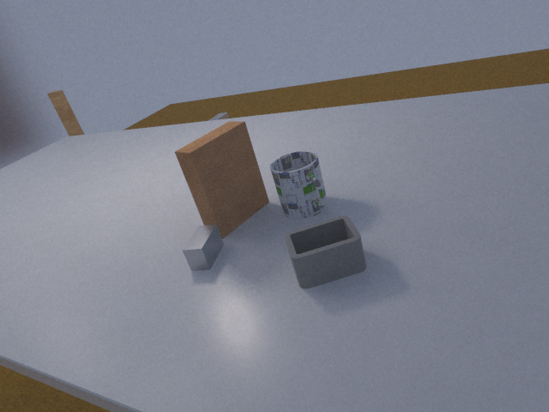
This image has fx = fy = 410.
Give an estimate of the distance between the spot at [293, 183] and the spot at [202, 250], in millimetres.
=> 184
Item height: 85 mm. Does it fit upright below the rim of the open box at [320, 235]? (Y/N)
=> N
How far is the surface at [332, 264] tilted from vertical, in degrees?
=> 0
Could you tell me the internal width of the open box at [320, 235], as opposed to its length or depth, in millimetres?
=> 53
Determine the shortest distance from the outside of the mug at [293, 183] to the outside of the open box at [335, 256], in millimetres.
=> 80
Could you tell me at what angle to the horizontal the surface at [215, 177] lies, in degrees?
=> 90
